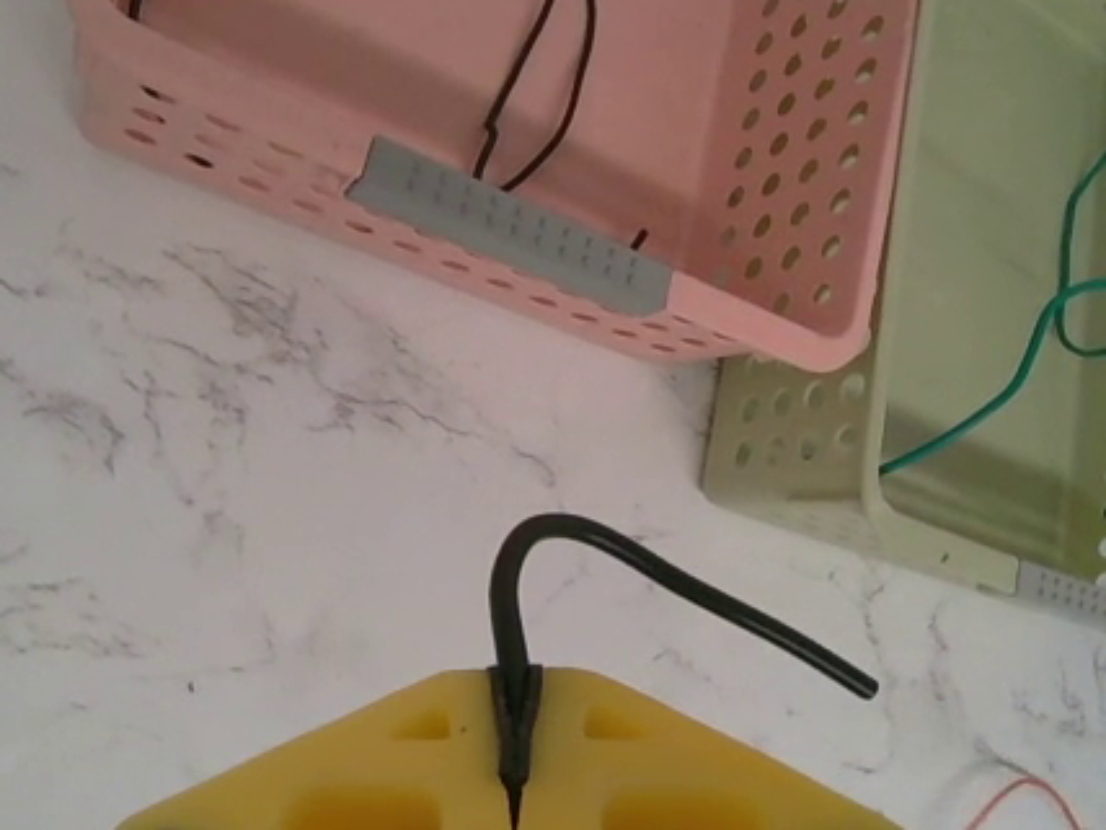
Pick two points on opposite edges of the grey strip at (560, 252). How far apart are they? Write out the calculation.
Real size ≈ 7.7 cm
Edges: (366, 169), (665, 298)
Size in the image = √((665 - 366)² + (298 - 169)²) = 326 px
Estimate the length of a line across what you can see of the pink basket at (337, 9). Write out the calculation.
Real size ≈ 22.0 cm
Edges: (83, 85), (905, 85)
Size in the image = 905 - 83 = 822 px
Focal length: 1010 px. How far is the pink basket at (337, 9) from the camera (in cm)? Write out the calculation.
Distance from the camera = focal length · real size / size in the image = 1010 · 22.0 / 822 = 27.0 cm
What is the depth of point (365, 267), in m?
0.297
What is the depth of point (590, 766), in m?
0.074
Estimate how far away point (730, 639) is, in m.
0.343
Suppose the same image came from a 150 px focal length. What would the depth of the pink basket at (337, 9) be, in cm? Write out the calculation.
Distance from the camera = focal length · real size / size in the image = 150 · 22.0 / 822 = 4.0 cm
